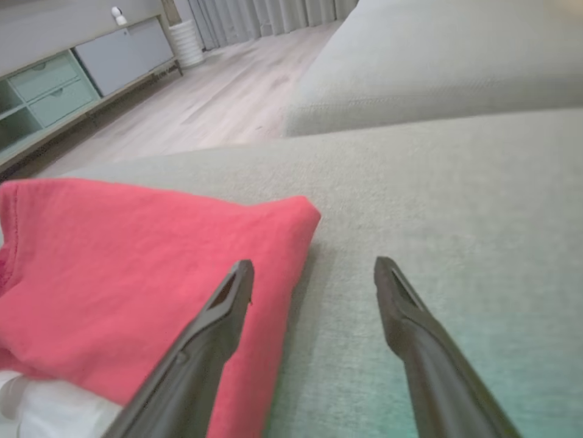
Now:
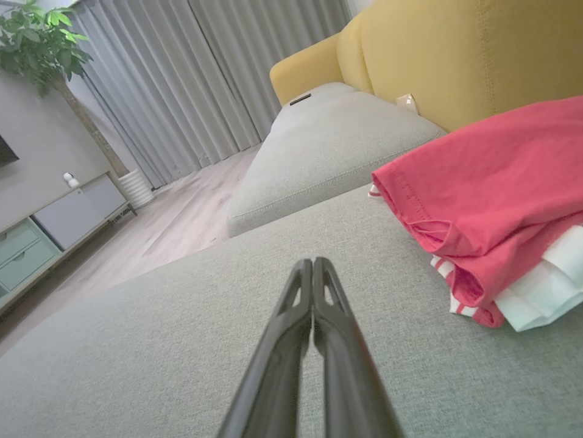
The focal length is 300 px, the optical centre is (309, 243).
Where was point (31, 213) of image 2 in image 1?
[73, 46]
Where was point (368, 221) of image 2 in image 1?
[576, 188]
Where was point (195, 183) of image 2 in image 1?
[250, 54]
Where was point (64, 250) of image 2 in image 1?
[103, 97]
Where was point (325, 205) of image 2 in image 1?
[464, 128]
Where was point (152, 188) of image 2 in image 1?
[203, 48]
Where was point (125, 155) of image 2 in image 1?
[181, 1]
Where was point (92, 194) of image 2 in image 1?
[139, 38]
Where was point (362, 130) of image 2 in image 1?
[511, 26]
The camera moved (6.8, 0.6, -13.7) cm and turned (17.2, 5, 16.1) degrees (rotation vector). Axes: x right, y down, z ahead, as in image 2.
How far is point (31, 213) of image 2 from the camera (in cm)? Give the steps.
Match in image 1: (73, 46)
Lens distortion: too large to triangulate
Depth ≈ 200.1 cm
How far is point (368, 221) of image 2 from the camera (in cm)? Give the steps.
Match in image 1: (576, 188)
Lens distortion: too large to triangulate
Depth ≈ 32.8 cm
